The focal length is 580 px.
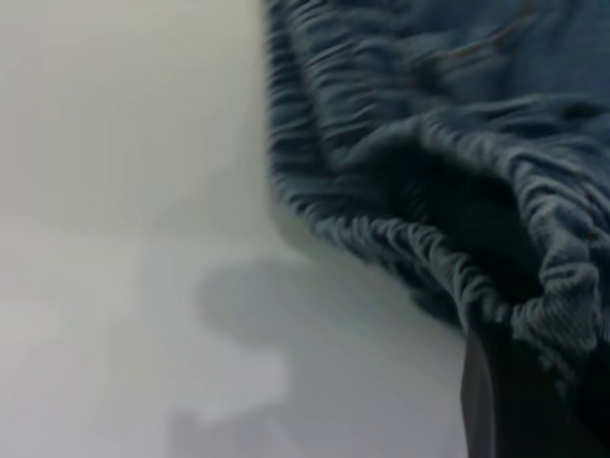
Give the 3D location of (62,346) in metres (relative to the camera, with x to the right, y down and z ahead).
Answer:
(-0.097, 0.043, 0.230)

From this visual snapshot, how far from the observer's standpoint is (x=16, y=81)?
24.3 centimetres

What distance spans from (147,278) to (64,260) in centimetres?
3.3

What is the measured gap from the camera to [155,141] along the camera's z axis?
9.55 inches

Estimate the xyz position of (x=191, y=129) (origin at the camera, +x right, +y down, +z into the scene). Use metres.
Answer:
(-0.050, -0.044, 0.244)

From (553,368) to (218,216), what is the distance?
158 millimetres

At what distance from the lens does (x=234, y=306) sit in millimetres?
235

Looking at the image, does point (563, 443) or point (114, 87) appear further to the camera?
point (114, 87)

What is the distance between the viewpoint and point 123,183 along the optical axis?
24.0 centimetres

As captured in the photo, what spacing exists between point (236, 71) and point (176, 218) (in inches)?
2.68

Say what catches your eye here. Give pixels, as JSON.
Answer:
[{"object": "waistband", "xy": [399, 239]}]

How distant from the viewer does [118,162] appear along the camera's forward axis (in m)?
0.24

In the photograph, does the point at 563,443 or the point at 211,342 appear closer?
the point at 563,443

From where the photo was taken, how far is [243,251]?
23.8 cm

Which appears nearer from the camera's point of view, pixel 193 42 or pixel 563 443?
pixel 563 443

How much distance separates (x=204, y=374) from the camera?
0.23 meters

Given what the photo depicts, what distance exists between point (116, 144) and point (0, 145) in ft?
0.15

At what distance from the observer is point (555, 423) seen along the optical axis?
0.288ft
